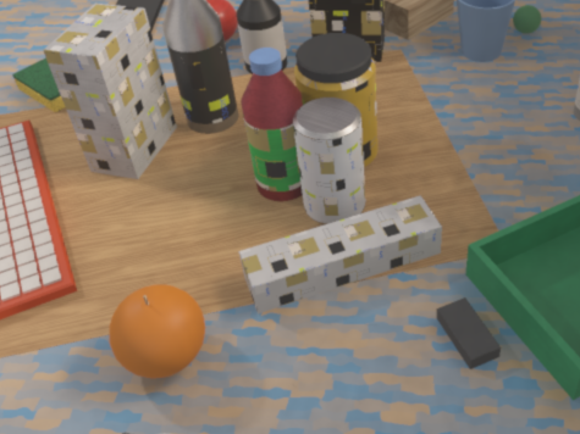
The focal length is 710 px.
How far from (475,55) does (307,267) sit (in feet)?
1.467

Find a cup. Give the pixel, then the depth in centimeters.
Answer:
[484, 22], 88.6 centimeters

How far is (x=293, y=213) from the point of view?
767 millimetres

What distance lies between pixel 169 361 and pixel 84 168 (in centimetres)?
34.2

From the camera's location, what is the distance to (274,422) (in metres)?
0.596

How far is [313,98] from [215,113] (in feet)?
0.566

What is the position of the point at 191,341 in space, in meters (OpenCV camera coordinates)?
(-0.081, 0.103, 0.608)

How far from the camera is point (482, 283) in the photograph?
652 millimetres

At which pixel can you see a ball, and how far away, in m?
[526, 18], 0.949 m

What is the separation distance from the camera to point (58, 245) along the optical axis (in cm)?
75.3

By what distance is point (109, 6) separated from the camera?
31.26 inches

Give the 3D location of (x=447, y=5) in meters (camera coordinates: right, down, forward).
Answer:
(0.231, -0.312, 1.017)

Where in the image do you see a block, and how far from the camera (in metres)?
(468, 333), 0.614 metres

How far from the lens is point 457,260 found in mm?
695

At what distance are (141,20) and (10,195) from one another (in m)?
0.239

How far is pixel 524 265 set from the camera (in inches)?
26.63

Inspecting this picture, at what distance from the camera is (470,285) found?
2.199 feet
